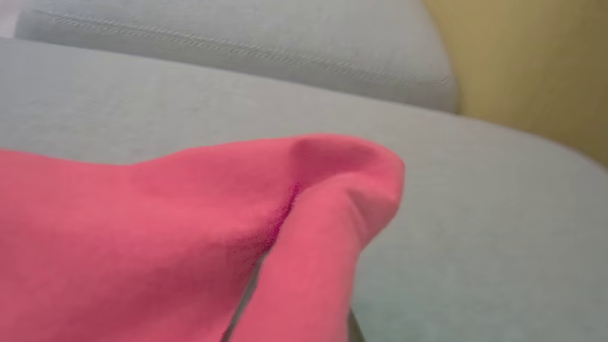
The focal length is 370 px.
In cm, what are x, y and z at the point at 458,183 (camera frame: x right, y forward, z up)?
(9.9, 24.4, -0.8)

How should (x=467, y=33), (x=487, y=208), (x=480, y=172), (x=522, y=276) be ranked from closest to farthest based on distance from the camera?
(x=522, y=276) < (x=487, y=208) < (x=480, y=172) < (x=467, y=33)

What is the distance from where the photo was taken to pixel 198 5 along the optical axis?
445 mm

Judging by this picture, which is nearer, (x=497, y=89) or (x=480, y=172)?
(x=480, y=172)

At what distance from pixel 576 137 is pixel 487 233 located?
31.3 cm

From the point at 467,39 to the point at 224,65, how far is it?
334 mm

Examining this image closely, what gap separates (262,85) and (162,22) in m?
0.207

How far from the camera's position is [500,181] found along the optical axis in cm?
26.2

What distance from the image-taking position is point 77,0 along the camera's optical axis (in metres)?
0.424

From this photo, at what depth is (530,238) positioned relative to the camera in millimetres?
213

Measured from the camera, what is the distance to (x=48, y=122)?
0.194 metres

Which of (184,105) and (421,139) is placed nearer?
(184,105)

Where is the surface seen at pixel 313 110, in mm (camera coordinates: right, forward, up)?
(7, 277, 43)

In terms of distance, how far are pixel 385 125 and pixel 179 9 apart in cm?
28.8

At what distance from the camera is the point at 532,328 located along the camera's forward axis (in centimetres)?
15.7

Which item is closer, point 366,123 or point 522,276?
point 522,276

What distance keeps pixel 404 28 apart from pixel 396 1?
9.7 cm

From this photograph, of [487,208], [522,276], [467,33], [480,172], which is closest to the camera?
[522,276]

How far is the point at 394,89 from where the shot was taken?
0.452 metres

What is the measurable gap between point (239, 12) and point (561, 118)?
37.6cm

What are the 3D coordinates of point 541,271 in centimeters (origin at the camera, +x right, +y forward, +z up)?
(12.5, 19.1, -5.3)

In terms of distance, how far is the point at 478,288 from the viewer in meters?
0.169

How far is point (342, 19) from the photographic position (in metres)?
0.484
